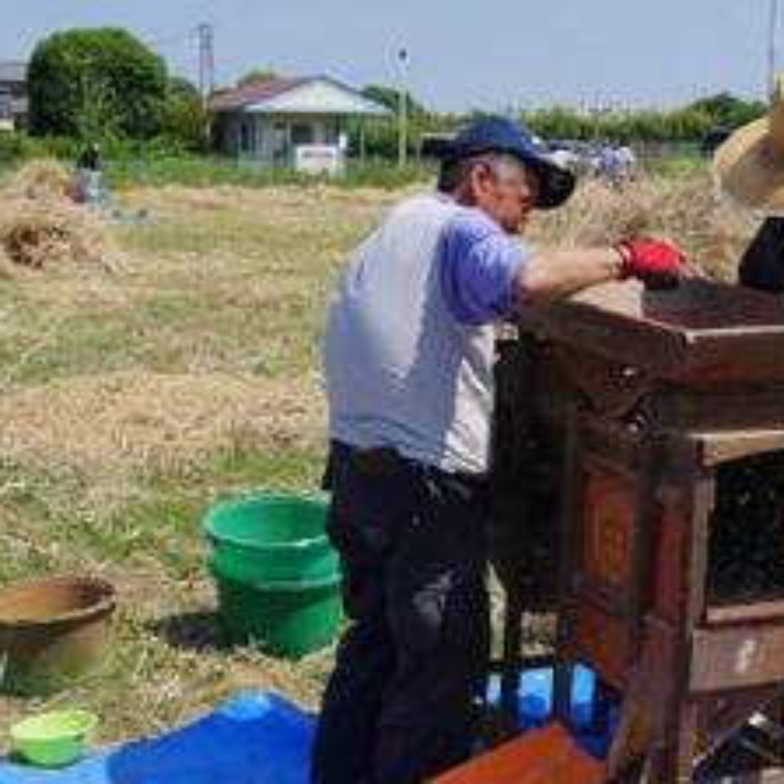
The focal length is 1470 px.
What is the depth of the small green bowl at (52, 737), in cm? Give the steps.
Opposite edges: (8, 734), (96, 725)
True size: about 24.7 cm
Apparent size = sqrt((96 - 8)^2 + (734 - 725)^2) = 88 px
Depth = focal length * true size / apparent size = 1470 * 24.7 / 88 = 412.6 cm
